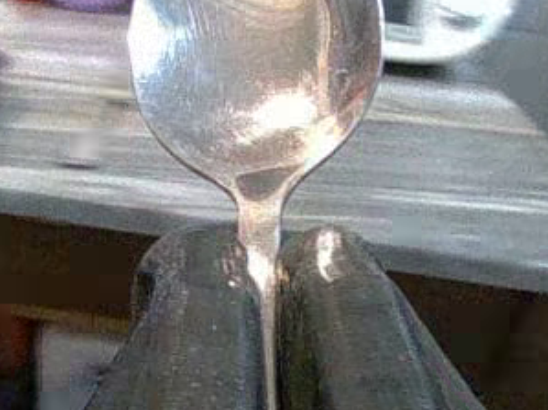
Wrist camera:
Operator: Which is at a greater distance from the camera, the point at 281,24 or the point at 442,149?
Robot: The point at 442,149
Operator: I'd like the distance from the camera to the point at 264,198.
Robot: 11.2 centimetres
Operator: Can you tell if the point at 187,145 is closer to the camera than the point at 468,8? (Y/N)
Robot: Y
